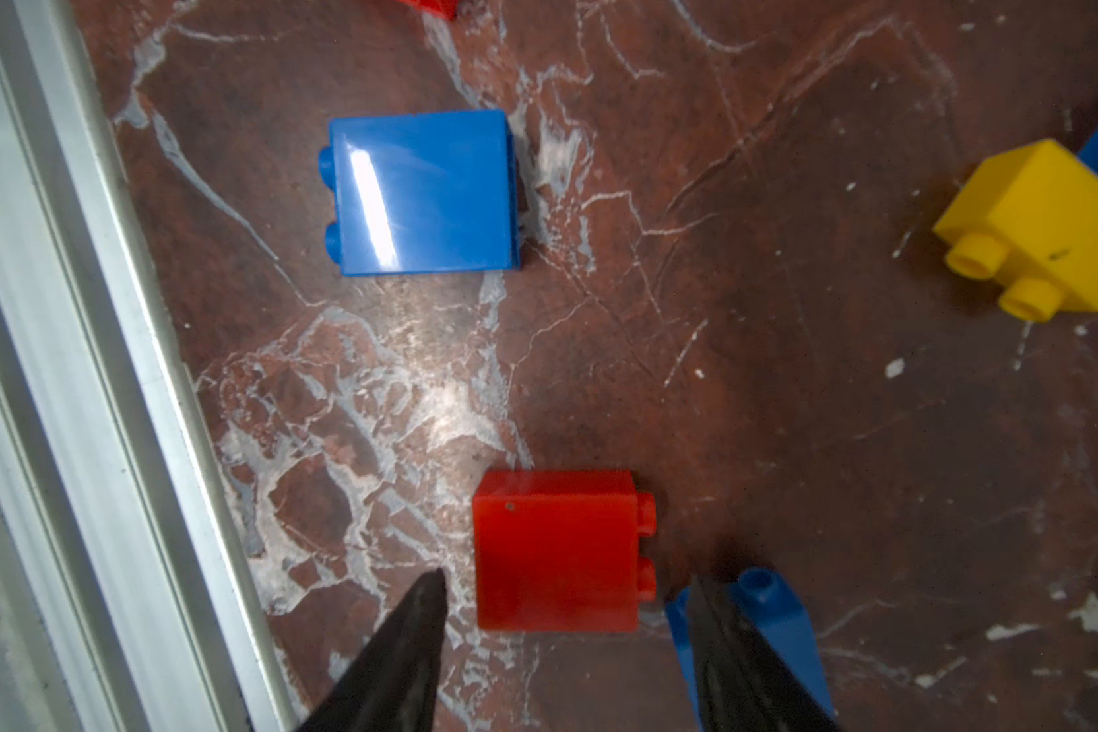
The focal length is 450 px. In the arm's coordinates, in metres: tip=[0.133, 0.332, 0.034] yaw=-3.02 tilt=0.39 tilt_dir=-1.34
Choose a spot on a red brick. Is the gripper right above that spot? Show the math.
Red brick: at (561, 542)
Where the gripper would land: (556, 565)
Gap right in the picture ≈ 0.002 m
Gap up in the picture ≈ 0.005 m
Picture right, in the arm's axes = (cos(yaw), sin(yaw)) = (cos(-3.02), sin(-3.02)) = (-0.993, -0.121)
Picture up, in the arm's axes = (-sin(yaw), cos(yaw)) = (0.121, -0.993)
Move = gap right × picture right + gap up × picture up = 0.002 × (-0.993, -0.121) + 0.005 × (0.121, -0.993) = (-0.001, -0.005) m
New position = tip + move = (0.133, 0.332) + (-0.001, -0.005) = (0.132, 0.327) m
Distance to move = √((-0.001)² + (-0.005)²) = 0.005 m
Lined up (within 0.02 m)? 0.005 < 0.02, so yes
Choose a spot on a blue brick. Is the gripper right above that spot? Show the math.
Blue brick: at (776, 615)
Where the gripper would land: (556, 565)
Gap right in the picture ≈ 0.052 m
Gap up in the picture ≈ -0.011 m
Picture right, in the arm's axes = (cos(yaw), sin(yaw)) = (cos(-3.02), sin(-3.02)) = (-0.993, -0.121)
Picture up, in the arm's axes = (-sin(yaw), cos(yaw)) = (0.121, -0.993)
Move = gap right × picture right + gap up × picture up = 0.052 × (-0.993, -0.121) + (-0.011) × (0.121, -0.993) = (-0.053, 0.005) m
New position = tip + move = (0.133, 0.332) + (-0.053, 0.005) = (0.080, 0.337) m
Distance to move = √((-0.053)² + 0.005²) = 0.053 m
Lined up (within 0.02 m)? 0.053 ≥ 0.02, so no
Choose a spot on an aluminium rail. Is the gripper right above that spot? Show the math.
Aluminium rail: at (67, 323)
Where the gripper would land: (556, 565)
Gap right in the picture ≈ -0.130 m
Gap up in the picture ≈ 0.052 m
Picture right, in the arm's axes = (cos(yaw), sin(yaw)) = (cos(-3.02), sin(-3.02)) = (-0.993, -0.121)
Picture up, in the arm's axes = (-sin(yaw), cos(yaw)) = (0.121, -0.993)
Move = gap right × picture right + gap up × picture up = -0.130 × (-0.993, -0.121) + 0.052 × (0.121, -0.993) = (0.135, -0.036) m
New position = tip + move = (0.133, 0.332) + (0.135, -0.036) = (0.268, 0.296) m
Distance to move = √(0.135² + (-0.036)²) = 0.140 m
Lined up (within 0.02 m)? 0.140 ≥ 0.02, so no
